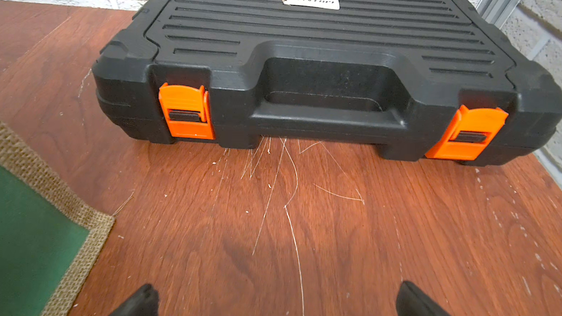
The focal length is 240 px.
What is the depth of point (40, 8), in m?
0.365
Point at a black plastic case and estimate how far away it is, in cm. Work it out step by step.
Location: (370, 72)
Opposite edges: (107, 43), (549, 74)
Apparent size = sqrt((549 - 107)^2 + (74 - 43)^2) = 443 px
True size ≈ 34.8 cm
Depth = focal length * true size / apparent size = 240 * 34.8 / 443 = 18.9 cm
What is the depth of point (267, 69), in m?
0.200
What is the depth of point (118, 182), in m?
0.195
